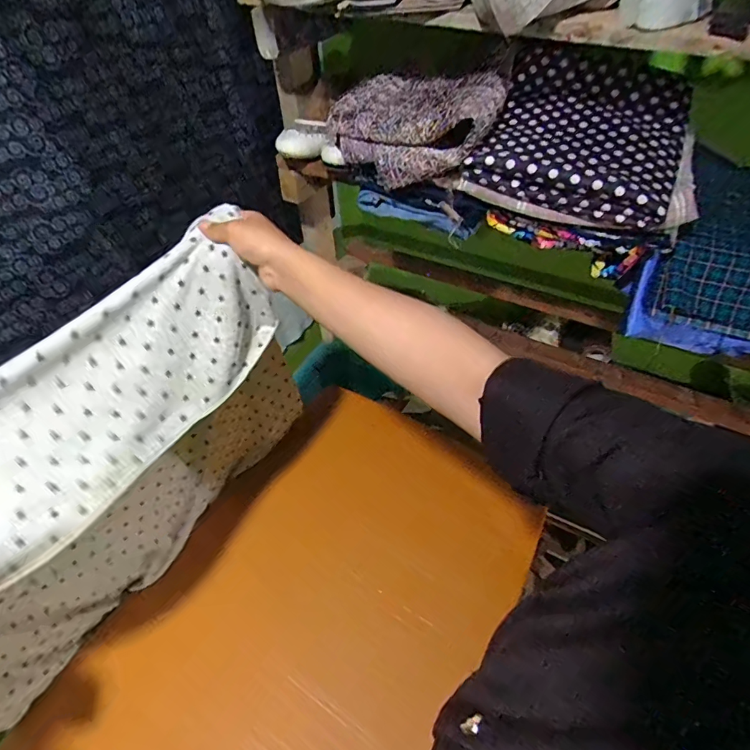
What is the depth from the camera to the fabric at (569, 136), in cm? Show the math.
Edges: (440, 179), (694, 178)
Physical size across the line of sight: about 32.0 cm
Size in the image = sqrt((694 - 440)^2 + (179 - 178)^2) = 254 px
Focal length: about 450 px
Distance = focal length * physical size / size in the image = 450 * 32.0 / 254 = 56.7 cm
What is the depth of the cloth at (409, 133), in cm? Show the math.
Edges: (328, 116), (500, 111)
Physical size across the line of sight: about 23.6 cm
Size in the image = sqrt((500 - 328)^2 + (116 - 111)^2) = 172 px
Distance = focal length * physical size / size in the image = 450 * 23.6 / 172 = 61.7 cm
